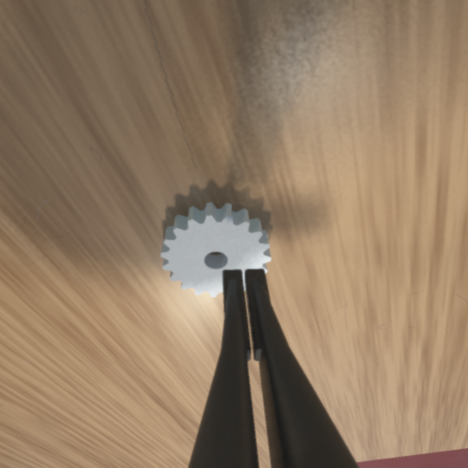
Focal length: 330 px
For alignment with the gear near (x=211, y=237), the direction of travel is left.
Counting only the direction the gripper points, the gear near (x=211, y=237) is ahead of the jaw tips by 17 millimetres.
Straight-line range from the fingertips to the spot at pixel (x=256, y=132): 55 millimetres.
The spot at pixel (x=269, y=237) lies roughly 30 millimetres from the fingertips.
